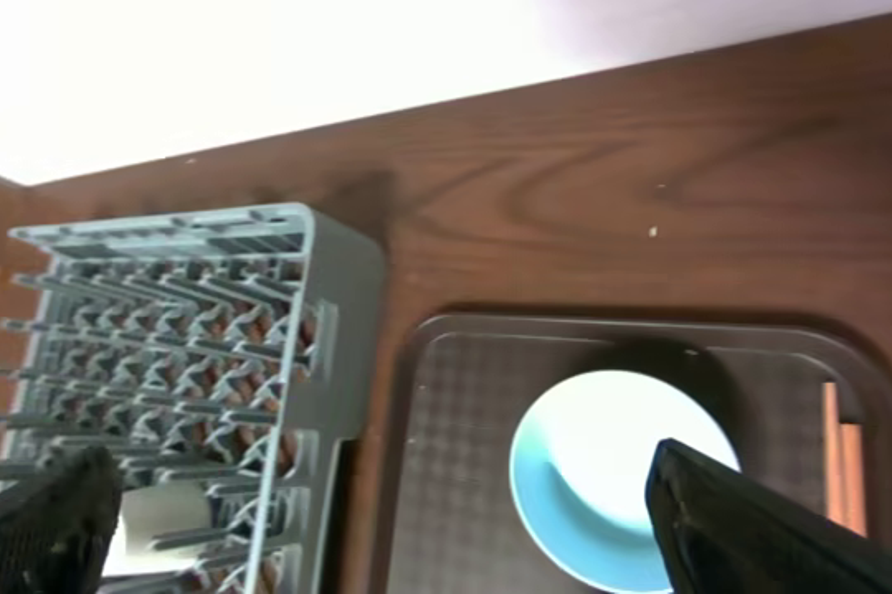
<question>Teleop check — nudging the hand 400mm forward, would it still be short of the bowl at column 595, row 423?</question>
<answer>no</answer>
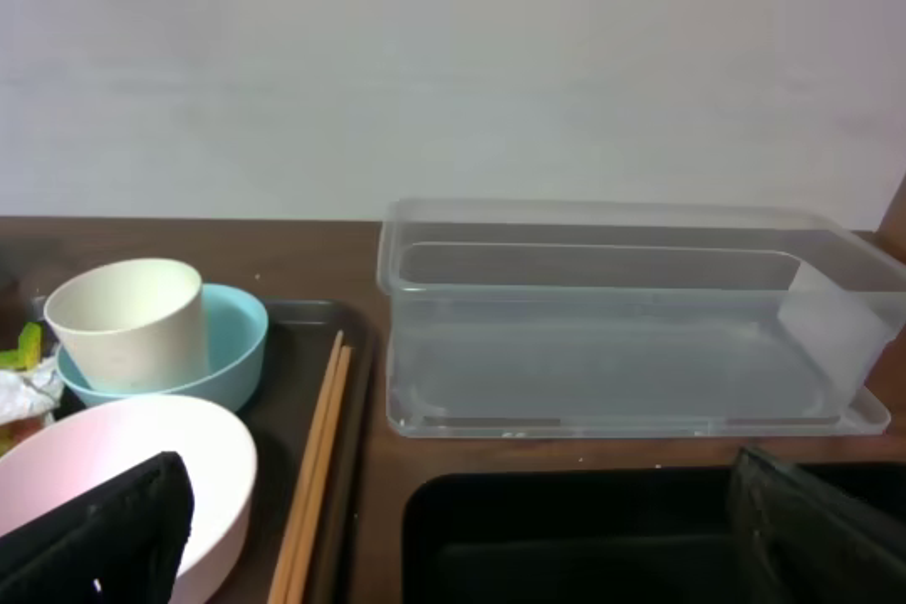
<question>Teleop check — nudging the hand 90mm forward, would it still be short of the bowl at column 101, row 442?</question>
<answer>yes</answer>
